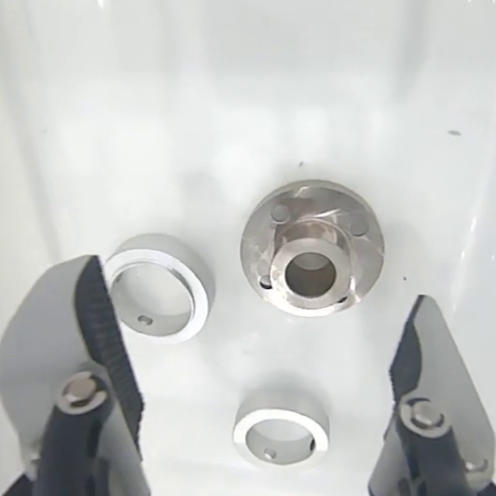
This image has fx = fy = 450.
Q: how wide is the hub, more than 29 millimetres? Write 1 for yes and 0 for no.
A: 1
Q: what depth is the hub at
Report lengths in millimetres. A rough figure will do. Don't use digits.
A: one hundred sixty-one millimetres
